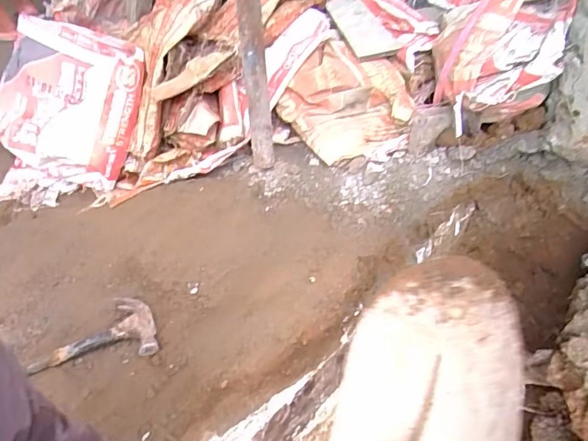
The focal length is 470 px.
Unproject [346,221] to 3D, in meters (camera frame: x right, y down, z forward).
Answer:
(0.106, 0.002, 0.943)

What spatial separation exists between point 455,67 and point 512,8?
0.16 metres

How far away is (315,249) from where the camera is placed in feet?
2.89

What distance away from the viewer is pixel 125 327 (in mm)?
799

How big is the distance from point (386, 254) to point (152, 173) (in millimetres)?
586

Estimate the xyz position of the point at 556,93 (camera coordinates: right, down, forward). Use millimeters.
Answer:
(543, -263, 974)

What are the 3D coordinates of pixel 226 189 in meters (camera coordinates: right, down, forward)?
(-0.155, -0.070, 1.074)

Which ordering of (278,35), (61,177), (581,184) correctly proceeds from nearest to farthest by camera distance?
(581,184) → (278,35) → (61,177)

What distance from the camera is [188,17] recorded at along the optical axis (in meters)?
1.02

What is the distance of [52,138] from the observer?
1239 millimetres

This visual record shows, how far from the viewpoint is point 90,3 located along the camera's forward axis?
5.847ft

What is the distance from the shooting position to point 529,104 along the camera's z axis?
3.408ft

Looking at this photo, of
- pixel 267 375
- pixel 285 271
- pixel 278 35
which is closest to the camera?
pixel 267 375

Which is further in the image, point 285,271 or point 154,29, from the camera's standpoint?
point 154,29

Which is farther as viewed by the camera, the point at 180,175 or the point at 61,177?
the point at 61,177

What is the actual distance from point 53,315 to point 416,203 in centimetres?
74.6

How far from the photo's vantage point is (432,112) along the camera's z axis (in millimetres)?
1088

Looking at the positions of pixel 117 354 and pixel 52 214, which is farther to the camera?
pixel 52 214

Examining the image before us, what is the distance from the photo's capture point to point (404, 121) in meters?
1.10

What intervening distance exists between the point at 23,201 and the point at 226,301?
2.455 feet

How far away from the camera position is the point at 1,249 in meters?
1.13

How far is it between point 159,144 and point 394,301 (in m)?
0.78

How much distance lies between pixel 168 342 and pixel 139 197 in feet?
1.43
